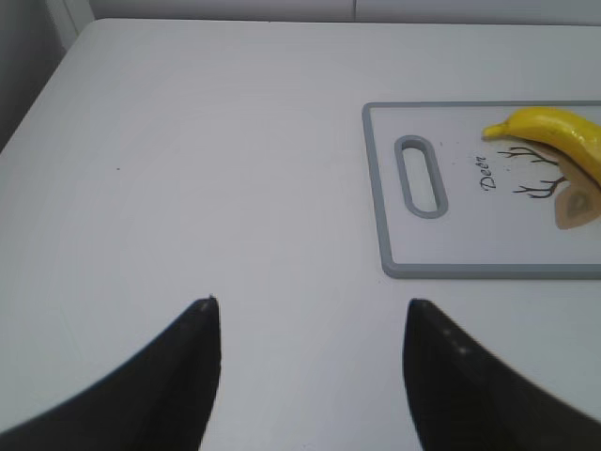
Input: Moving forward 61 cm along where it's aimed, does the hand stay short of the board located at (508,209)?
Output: No.
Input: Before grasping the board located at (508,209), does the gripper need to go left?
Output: No.
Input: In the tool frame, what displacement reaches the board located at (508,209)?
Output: Right by 18.7 cm / down by 7.6 cm / forward by 30.4 cm.
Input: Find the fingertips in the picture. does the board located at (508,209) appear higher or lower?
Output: Higher.
